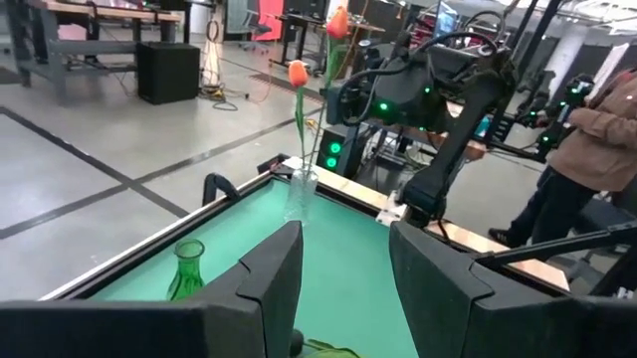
**Question:** Need depth of the green vase near (186, 283) from the camera. Use metres.
**Answer:** 0.416 m

**Question:** to point at the green vase near (186, 283) how must the gripper move in left right and up down
Use metres.
**Answer:** Left: 0.185 m, then down: 0.211 m

